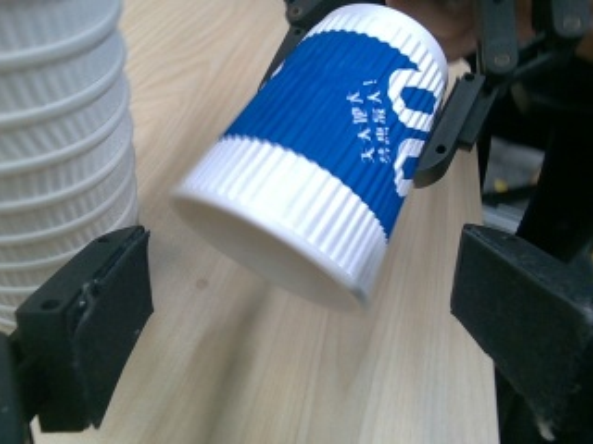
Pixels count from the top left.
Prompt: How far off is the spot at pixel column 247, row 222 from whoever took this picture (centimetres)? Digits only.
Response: 10.6

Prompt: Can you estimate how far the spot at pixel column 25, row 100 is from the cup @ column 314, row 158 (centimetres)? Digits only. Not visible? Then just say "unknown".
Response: 7.4

